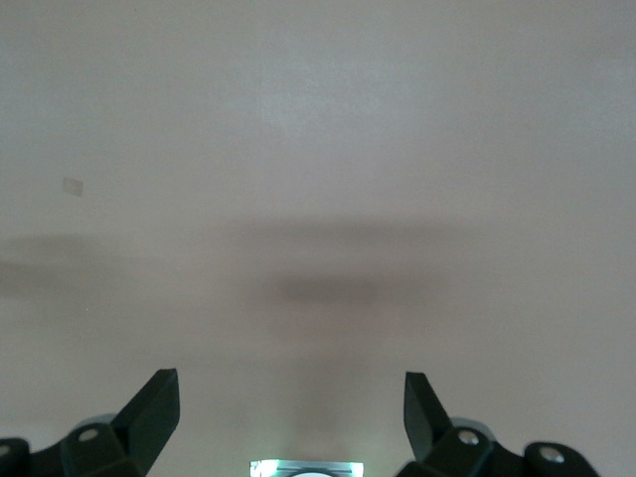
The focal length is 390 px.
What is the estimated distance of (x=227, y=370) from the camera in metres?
0.626

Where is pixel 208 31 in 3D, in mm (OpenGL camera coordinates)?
(-151, 280, -512)

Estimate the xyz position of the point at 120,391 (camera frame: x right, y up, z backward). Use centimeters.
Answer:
(-33.5, -25.3, -63.9)

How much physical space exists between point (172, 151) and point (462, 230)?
43.7 centimetres

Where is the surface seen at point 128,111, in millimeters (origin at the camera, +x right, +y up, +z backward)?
(-270, 181, -538)

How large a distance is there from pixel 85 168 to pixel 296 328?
394 millimetres

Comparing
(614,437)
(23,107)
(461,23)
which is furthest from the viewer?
(614,437)

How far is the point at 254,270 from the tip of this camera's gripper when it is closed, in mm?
432

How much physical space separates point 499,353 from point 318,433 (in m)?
0.327

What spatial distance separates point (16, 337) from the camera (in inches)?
24.43

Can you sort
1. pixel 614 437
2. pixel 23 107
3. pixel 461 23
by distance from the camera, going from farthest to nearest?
pixel 614 437, pixel 23 107, pixel 461 23

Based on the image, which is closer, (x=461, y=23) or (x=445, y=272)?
(x=461, y=23)

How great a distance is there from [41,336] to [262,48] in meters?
0.570

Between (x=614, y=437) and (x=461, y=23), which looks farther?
(x=614, y=437)

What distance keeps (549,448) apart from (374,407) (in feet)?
1.920

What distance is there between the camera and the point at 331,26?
507 millimetres

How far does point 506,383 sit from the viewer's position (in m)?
0.619

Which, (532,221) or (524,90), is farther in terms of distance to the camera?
(532,221)

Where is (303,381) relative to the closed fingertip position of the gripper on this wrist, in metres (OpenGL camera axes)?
(-0.017, -0.171, -0.463)

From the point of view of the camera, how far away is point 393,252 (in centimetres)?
57.6

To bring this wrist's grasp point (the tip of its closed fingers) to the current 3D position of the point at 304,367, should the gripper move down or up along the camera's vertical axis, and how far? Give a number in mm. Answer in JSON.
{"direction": "down", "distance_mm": 146}

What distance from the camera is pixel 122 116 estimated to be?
540 millimetres

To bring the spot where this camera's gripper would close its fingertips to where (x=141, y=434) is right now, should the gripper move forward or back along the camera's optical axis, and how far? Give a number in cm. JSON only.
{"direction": "back", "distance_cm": 4.5}

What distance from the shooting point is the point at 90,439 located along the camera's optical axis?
4.29 inches

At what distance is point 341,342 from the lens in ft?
2.001

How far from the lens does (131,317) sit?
608 mm

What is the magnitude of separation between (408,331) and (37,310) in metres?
0.593
